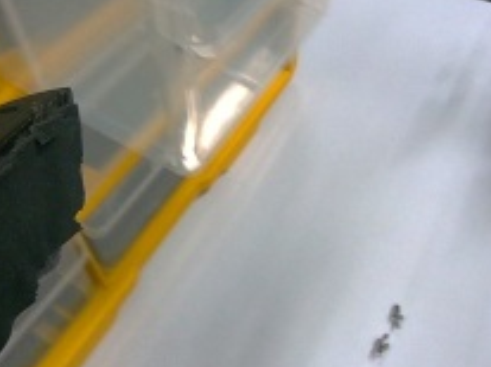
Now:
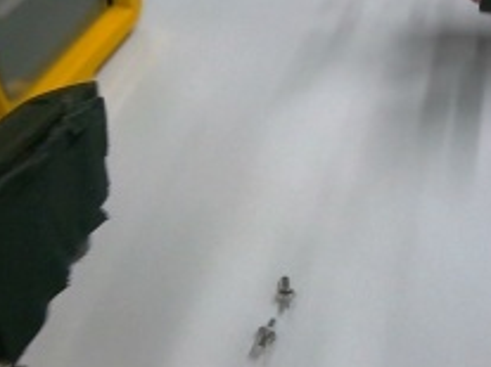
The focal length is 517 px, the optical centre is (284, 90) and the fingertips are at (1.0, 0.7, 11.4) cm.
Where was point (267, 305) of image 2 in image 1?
[383, 323]
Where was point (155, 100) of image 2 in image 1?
[303, 149]
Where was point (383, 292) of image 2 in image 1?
[468, 328]
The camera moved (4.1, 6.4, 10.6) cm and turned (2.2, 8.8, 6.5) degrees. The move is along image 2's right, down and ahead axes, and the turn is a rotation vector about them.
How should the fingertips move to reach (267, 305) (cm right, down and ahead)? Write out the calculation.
Match in image 1: (383, 323)
Lens distortion: small
Corrected for the turn = (383, 323) rotated by (-2.2, -8.8, -6.5) degrees = (330, 334)
Shift in x = 330 - 267 = 63 px
Pixels from centre = 330 - 284 = 46 px
Depth = (focal length * move right - pixels from centre * move ahead) / shift = (517 * 4.1 - 46 * 10.6) / 63 = (2119.7 - 487.6) / 63 = 1632.1 / 63 = 25.9 cm
Right of the camera = (x - centre x) * depth / focal length = (267 - 284) * 25.9 / 517 = -0.9 cm
Down from the camera = (y - centre y) * depth / focal length = (305 - 90) * 25.9 / 517 = 10.8 cm
Offset = (right, down, depth) - fingertips = (-0.9, 10.8, 25.9) - (1.0, 0.7, 11.4) = (-1.9, 10.1, 14.5) cm
Would closing now pinch that exact spot? no
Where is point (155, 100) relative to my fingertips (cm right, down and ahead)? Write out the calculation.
Match in image 1: (303, 149)
Lens distortion: small
Corrected for the turn = (303, 149) rotated by (-2.2, -8.8, -6.5) degrees = (231, 172)
Shift in x = 231 - 155 = 76 px
Pixels from centre = 231 - 284 = -53 px
Depth = (focal length * move right - pixels from centre * move ahead) / shift = (517 * 4.1 - (-53) * 10.6) / 76 = (2119.7 - (-561.8)) / 76 = 2681.5 / 76 = 35.3 cm
Right of the camera = (x - centre x) * depth / focal length = (155 - 284) * 35.3 / 517 = -8.8 cm
Down from the camera = (y - centre y) * depth / focal length = (100 - 90) * 35.3 / 517 = 0.7 cm
Offset = (right, down, depth) - fingertips = (-8.8, 0.7, 35.3) - (1.0, 0.7, 11.4) = (-9.8, 0.0, 23.9) cm
Would closing now pinch that exact spot? no
